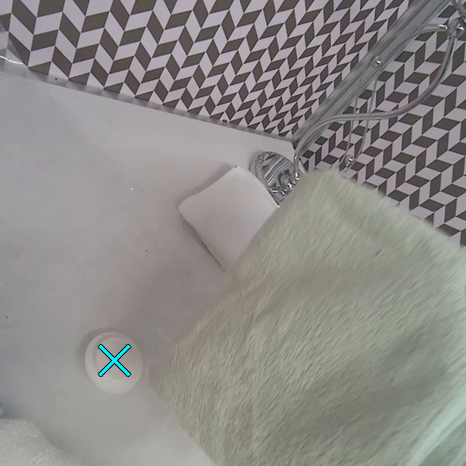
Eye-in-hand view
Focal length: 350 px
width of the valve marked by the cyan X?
59 mm.
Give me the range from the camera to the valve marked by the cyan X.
339 mm.
